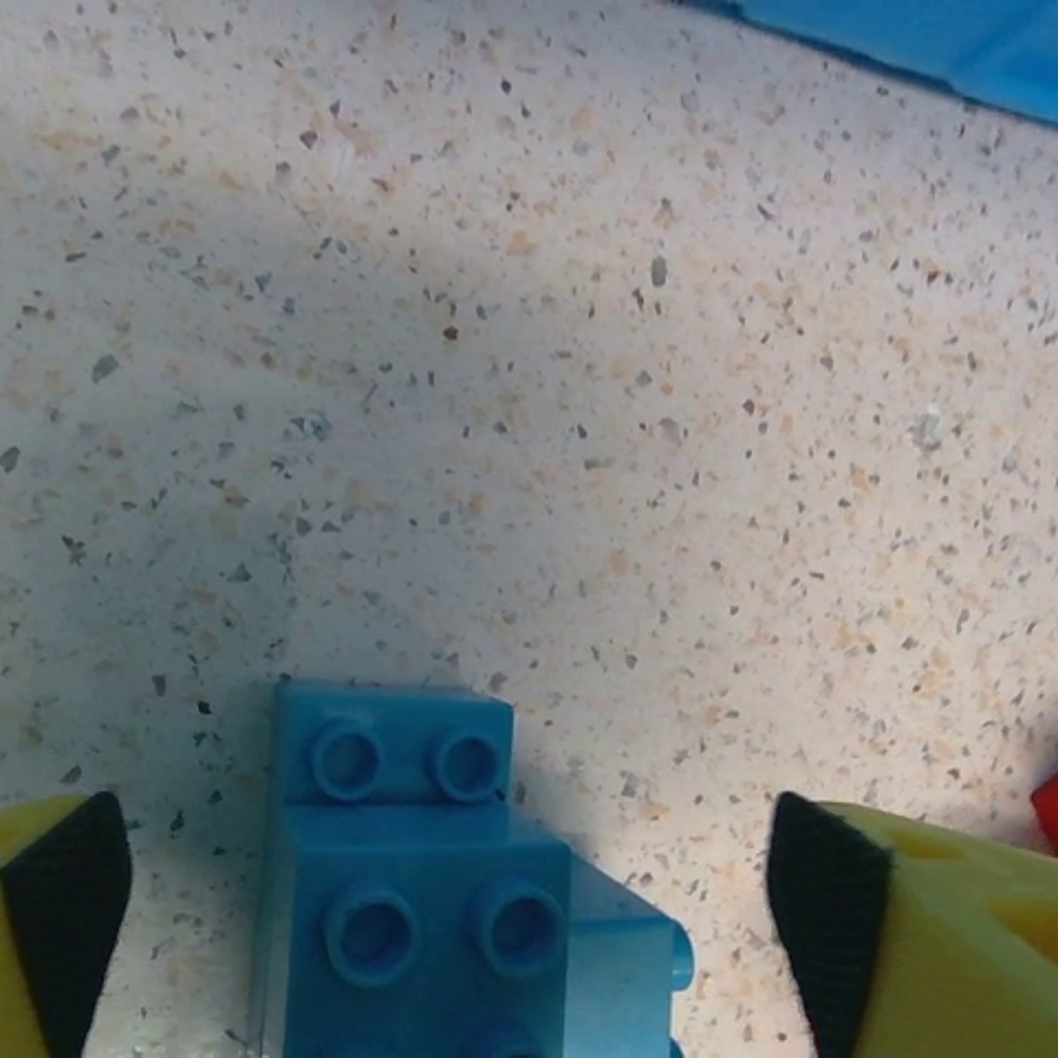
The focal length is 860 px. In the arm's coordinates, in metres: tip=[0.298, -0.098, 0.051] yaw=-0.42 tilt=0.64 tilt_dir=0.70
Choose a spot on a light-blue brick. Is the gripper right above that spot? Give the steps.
Light-blue brick: pixel (393, 904)
Going straight down, the gripper lands at: (421, 819)
Gap right in the image ≈ -0.004 m
Gap up in the image ≈ -0.007 m
Image right, in the arm's axes = (cos(yaw), sin(yaw)) = (cos(-0.42), sin(-0.42)) = (0.913, -0.408)
Image up, in the arm's axes = (-sin(yaw), cos(yaw)) = (0.408, 0.913)
Move = gap right × image right + gap up × image up = -0.004 × (0.913, -0.408) + (-0.007) × (0.408, 0.913) = (-0.007, -0.005) m
Goal = tip + move = (0.298, -0.098) + (-0.007, -0.005) = (0.291, -0.103) m
Distance to move = √((-0.007)² + (-0.005)²) = 0.009 m
Lined up (within 0.02 m)? 0.009 < 0.02, so yes
